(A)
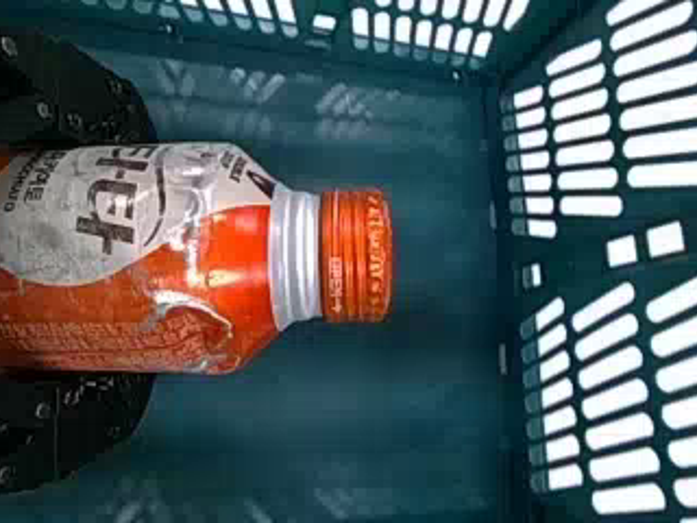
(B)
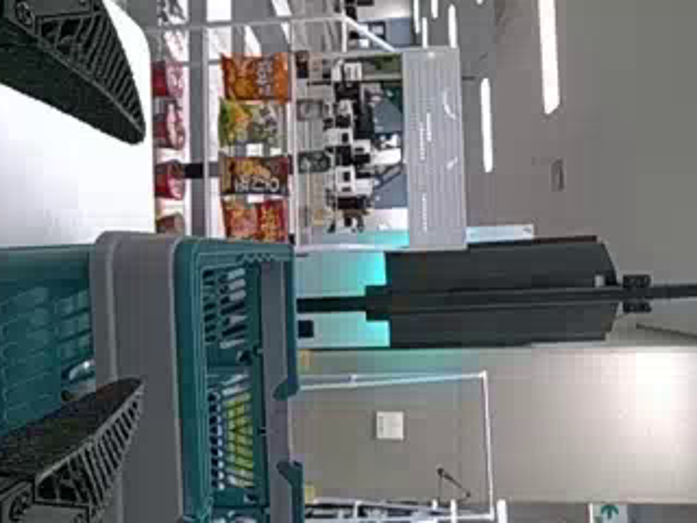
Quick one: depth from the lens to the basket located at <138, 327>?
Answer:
roughly 251 mm
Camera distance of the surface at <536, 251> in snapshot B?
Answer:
roughly 1556 mm
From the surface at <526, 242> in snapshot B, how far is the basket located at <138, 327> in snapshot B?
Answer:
roughly 1538 mm
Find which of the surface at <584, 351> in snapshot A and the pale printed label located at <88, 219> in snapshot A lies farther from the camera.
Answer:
the surface at <584, 351> in snapshot A
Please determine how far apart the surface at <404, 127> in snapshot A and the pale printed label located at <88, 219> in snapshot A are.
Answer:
roughly 212 mm
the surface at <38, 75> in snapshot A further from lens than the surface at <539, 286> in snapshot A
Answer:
no
